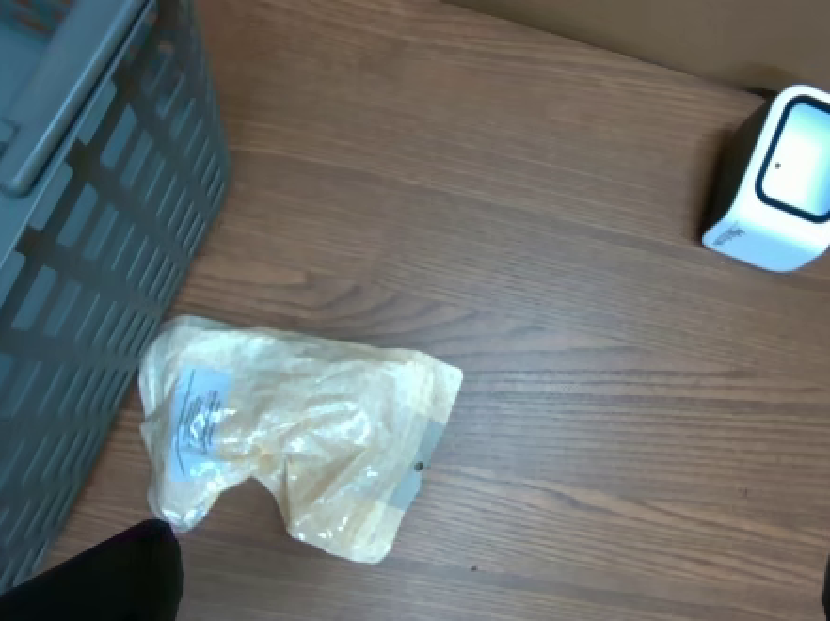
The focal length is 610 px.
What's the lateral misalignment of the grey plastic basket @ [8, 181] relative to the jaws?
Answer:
From here, 14.1 cm to the left.
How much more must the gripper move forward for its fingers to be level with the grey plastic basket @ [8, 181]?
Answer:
Looks like 10.8 cm.
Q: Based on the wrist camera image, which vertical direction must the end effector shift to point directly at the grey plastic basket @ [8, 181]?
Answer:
Direction: up.
